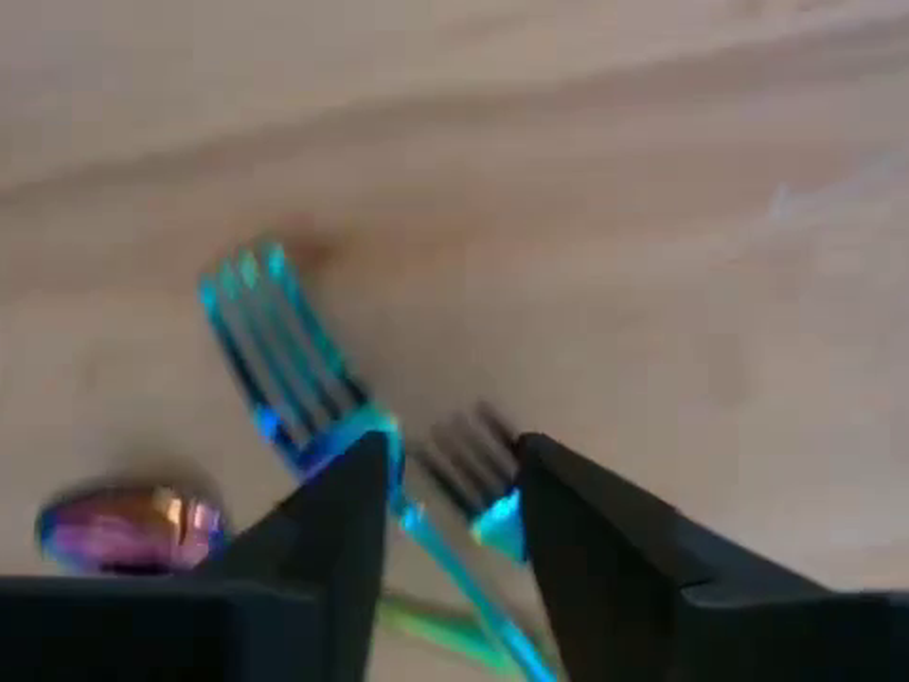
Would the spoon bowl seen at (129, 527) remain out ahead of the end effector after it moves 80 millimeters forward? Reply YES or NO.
NO
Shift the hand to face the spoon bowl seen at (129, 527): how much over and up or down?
left: 75 millimeters, then down: 42 millimeters
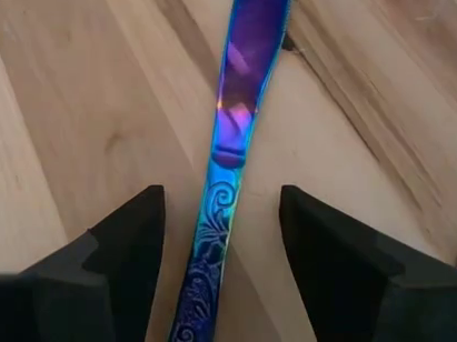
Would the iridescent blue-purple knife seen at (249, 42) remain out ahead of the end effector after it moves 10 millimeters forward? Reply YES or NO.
YES
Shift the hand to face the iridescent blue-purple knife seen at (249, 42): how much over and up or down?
right: 9 millimeters, then up: 44 millimeters
